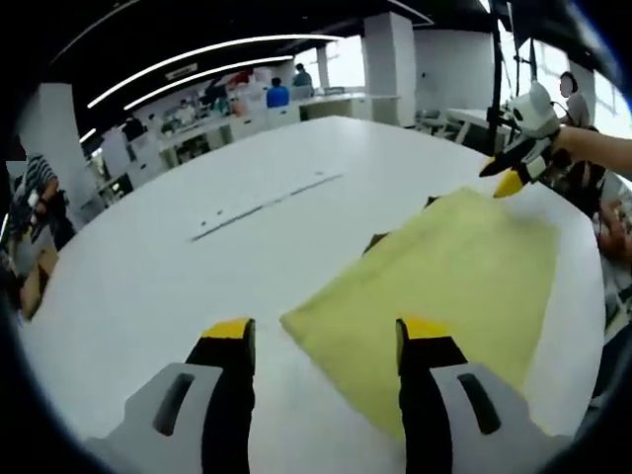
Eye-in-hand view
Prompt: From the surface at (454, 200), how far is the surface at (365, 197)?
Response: Around 14.9 cm

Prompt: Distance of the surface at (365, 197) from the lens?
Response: Around 31.9 cm

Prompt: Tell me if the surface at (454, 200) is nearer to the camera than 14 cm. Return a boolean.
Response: False

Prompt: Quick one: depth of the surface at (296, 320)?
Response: Around 17.6 cm

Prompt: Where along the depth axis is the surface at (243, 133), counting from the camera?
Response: Around 188.0 cm

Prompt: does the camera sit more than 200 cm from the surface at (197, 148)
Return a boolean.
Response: True

